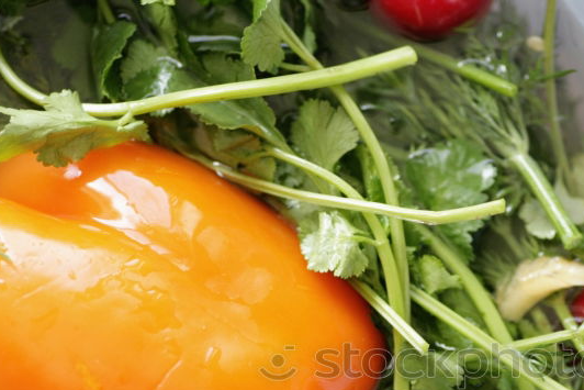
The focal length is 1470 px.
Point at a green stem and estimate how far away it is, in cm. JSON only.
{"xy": [222, 88], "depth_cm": 28.1}
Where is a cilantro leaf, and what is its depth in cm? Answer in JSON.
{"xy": [59, 132], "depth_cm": 27.5}
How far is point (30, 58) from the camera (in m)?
0.305
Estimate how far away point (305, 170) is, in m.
0.291
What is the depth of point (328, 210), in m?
0.295
